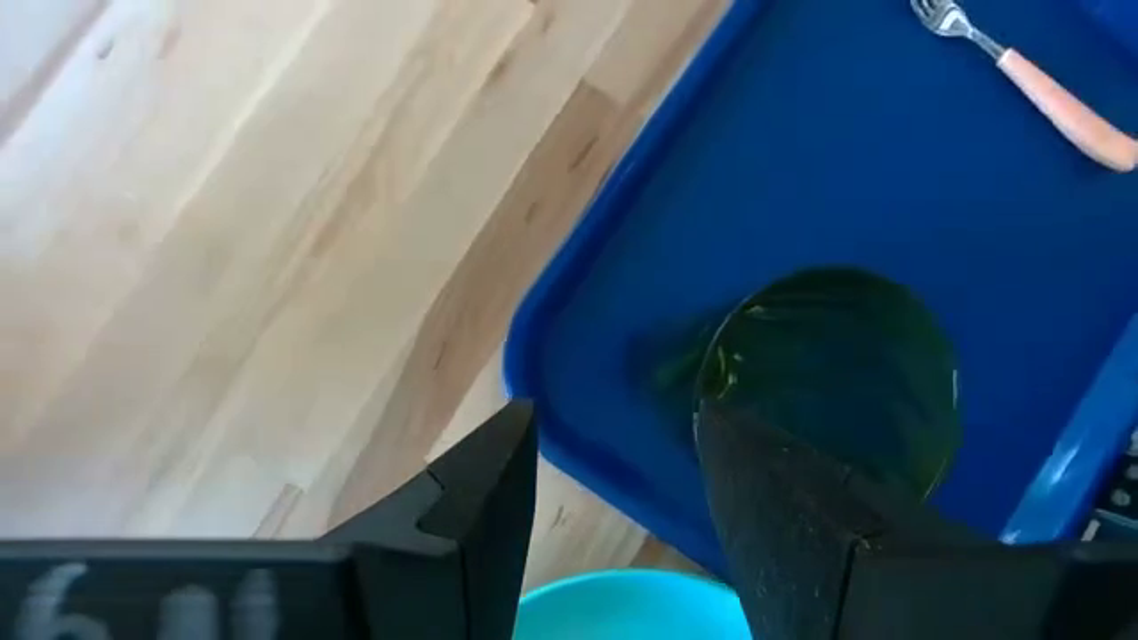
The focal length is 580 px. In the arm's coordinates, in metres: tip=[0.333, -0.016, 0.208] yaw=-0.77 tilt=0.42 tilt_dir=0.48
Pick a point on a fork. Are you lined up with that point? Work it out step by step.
Fork: pixel (1092, 134)
Going straight down, the gripper lands at: (539, 378)
Offset right in the image ~ 0.357 m
Offset up in the image ~ 0.155 m
Image right, in the arm's axes = (cos(yaw), sin(yaw)) = (cos(-0.77), sin(-0.77)) = (0.718, -0.696)
Image up, in the arm's axes = (-sin(yaw), cos(yaw)) = (0.696, 0.718)
Move = offset right * image right + offset up * image up = 0.357 * (0.718, -0.696) + 0.155 * (0.696, 0.718) = (0.364, -0.137) m
New position = tip + move = (0.333, -0.016) + (0.364, -0.137) = (0.697, -0.153) m
Distance to move = sqrt(0.364**2 + (-0.137)**2) = 0.389 m
Lined up (within 0.02 m)? 0.389 >= 0.02, so no
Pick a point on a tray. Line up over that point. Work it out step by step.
Tray: pixel (843, 144)
Going straight down, the gripper lands at: (539, 378)
Offset right in the image ~ 0.189 m
Offset up in the image ~ 0.143 m
Image right, in the arm's axes = (cos(yaw), sin(yaw)) = (cos(-0.77), sin(-0.77)) = (0.718, -0.696)
Image up, in the arm's axes = (-sin(yaw), cos(yaw)) = (0.696, 0.718)
Move = offset right * image right + offset up * image up = 0.189 * (0.718, -0.696) + 0.143 * (0.696, 0.718) = (0.235, -0.029) m
New position = tip + move = (0.333, -0.016) + (0.235, -0.029) = (0.568, -0.045) m
Distance to move = sqrt(0.235**2 + (-0.029)**2) = 0.237 m
Already lined up (within 0.02 m)? 0.237 >= 0.02, so no
